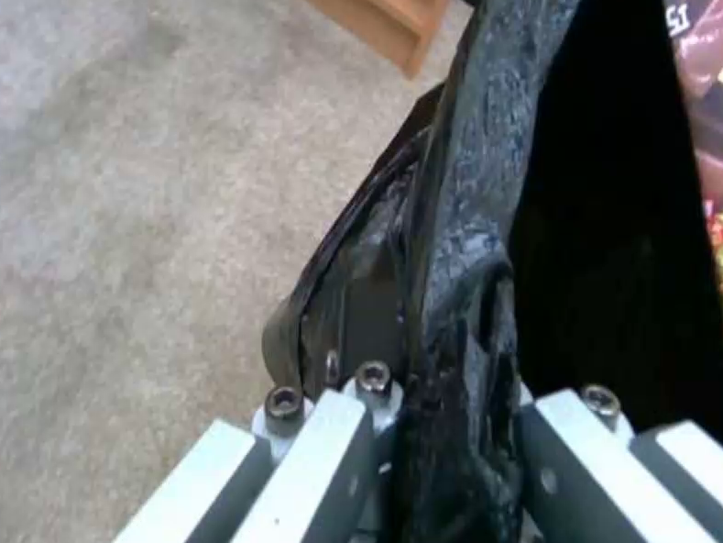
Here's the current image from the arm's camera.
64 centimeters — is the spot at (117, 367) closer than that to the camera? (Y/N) Y.
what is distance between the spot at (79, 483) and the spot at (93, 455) Approx. 1.6 centimeters.
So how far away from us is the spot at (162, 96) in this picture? Approx. 50.0 centimeters.
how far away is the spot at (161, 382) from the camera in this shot Approx. 36.1 centimeters.
